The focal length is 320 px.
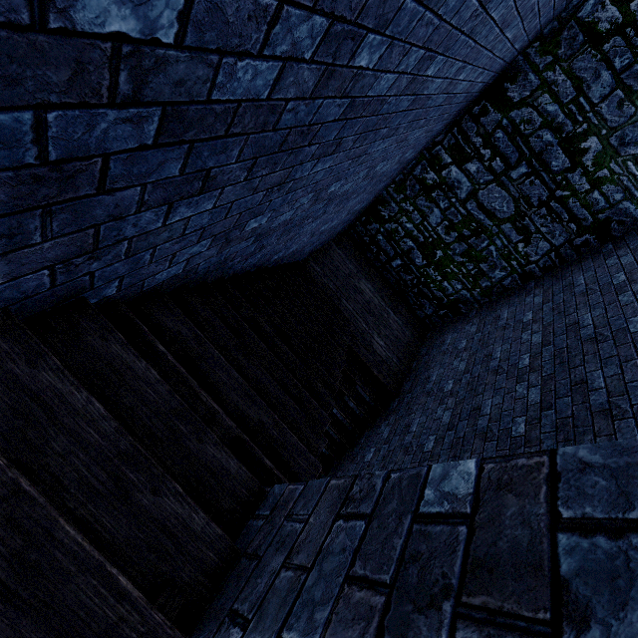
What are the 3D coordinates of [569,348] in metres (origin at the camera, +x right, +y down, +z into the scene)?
(3.82, 0.45, 4.86)

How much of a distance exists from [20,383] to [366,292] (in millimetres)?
7972

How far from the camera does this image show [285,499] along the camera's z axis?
160 cm

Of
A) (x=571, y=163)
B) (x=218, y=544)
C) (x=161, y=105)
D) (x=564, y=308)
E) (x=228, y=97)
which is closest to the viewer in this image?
(x=161, y=105)

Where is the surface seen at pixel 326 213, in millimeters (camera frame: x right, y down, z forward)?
(118, -1663, 5043)

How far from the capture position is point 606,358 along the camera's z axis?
13.9ft

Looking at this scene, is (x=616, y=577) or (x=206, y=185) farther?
(x=206, y=185)

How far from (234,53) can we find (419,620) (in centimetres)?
173

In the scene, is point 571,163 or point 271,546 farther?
point 571,163

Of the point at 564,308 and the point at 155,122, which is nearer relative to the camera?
the point at 155,122

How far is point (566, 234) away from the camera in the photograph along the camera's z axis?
6879mm

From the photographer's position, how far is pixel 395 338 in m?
8.65

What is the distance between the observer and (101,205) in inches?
50.0

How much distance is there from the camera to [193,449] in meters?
1.72

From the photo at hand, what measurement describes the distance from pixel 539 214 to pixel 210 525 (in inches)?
326

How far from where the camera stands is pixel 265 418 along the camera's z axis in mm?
2512

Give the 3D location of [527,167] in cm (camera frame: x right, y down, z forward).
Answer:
(435, -314, 664)

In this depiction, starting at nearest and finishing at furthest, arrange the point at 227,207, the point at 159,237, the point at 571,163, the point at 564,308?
the point at 159,237 → the point at 227,207 → the point at 564,308 → the point at 571,163

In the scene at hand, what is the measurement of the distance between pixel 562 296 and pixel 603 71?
3.88m

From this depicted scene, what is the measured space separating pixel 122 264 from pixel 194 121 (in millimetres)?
923

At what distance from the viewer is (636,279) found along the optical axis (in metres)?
5.05

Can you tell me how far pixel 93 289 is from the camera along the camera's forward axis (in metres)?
1.76

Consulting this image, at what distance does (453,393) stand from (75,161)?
640 centimetres
